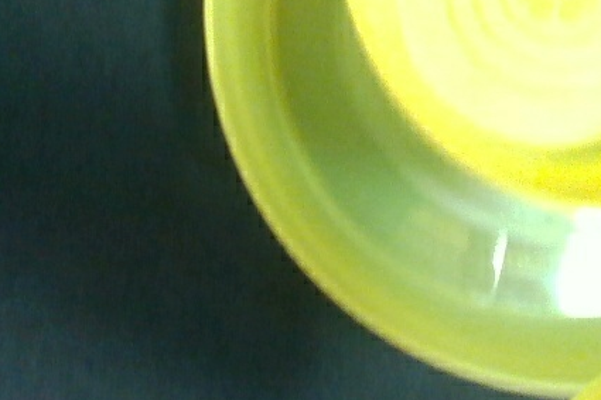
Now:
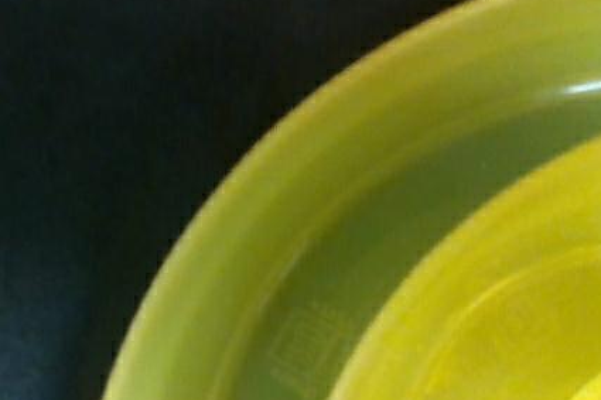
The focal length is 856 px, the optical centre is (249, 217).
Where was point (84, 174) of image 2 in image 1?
out of view
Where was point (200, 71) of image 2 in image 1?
out of view
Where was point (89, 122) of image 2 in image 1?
out of view
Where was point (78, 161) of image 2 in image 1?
out of view
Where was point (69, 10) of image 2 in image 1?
out of view
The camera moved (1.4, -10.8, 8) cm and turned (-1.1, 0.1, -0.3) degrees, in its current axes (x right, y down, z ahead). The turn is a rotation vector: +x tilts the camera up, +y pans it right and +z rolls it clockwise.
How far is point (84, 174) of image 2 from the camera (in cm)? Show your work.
Match in image 1: out of view, so can't triangulate
Depth: about 14.9 cm
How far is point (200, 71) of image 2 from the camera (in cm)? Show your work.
Match in image 1: out of view, so can't triangulate
Depth: about 14.9 cm
